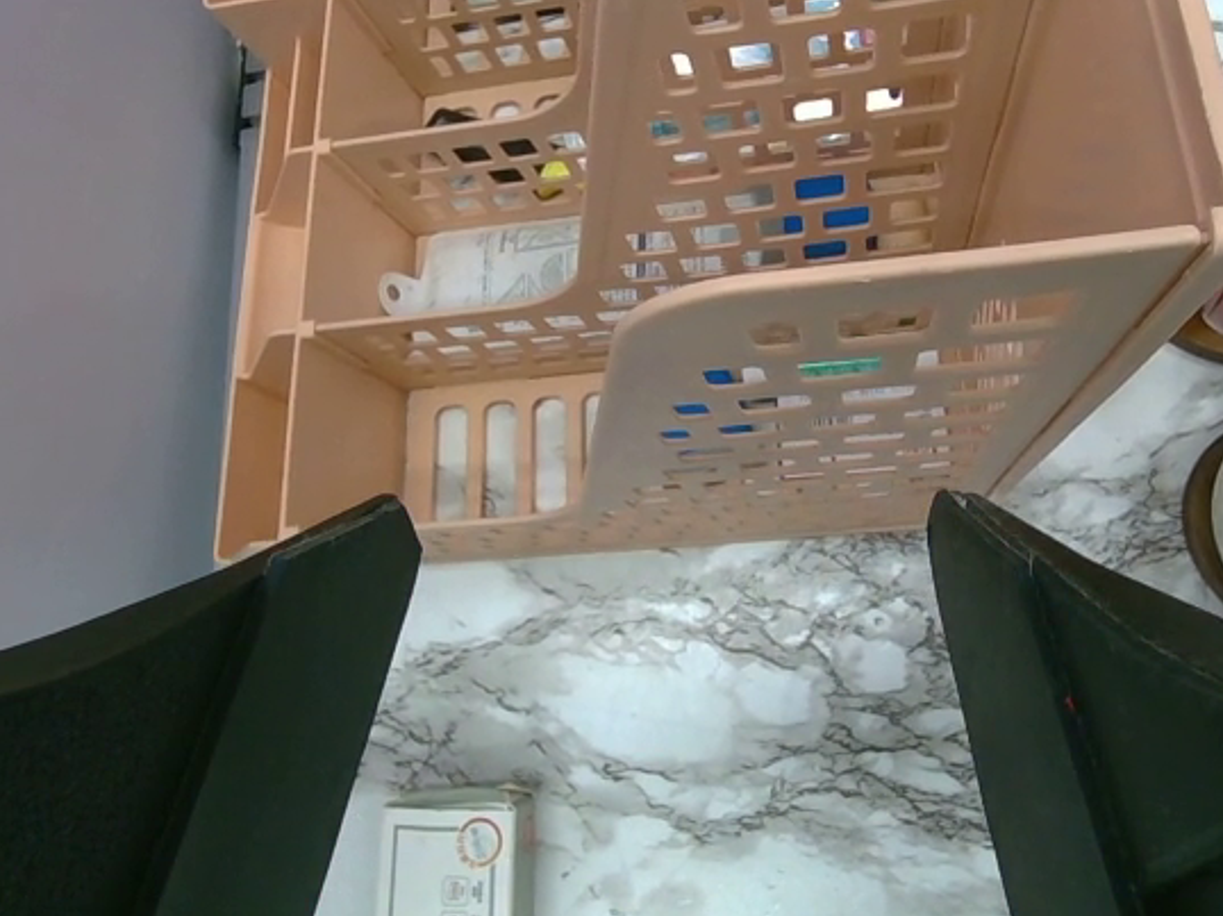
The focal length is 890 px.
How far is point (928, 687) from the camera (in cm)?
35.7
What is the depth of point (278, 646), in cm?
10.2
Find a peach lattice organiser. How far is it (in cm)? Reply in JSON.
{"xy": [874, 114], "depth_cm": 22.2}
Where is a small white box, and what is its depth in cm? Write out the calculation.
Pixel: (455, 844)
Endpoints: (383, 860), (530, 860)
Size in the image = 530 - 383 = 147 px
True size ~ 5.6 cm
Depth = focal length * true size / size in the image = 890 * 5.6 / 147 = 33.9 cm
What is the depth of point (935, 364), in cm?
16.0
